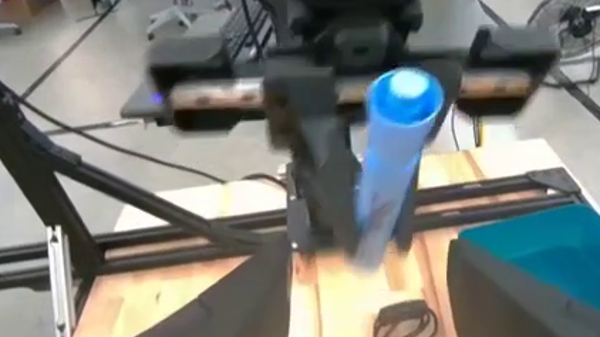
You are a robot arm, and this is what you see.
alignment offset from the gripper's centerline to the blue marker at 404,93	0.010 metres right; 0.034 metres up
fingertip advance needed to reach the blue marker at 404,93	0.028 metres
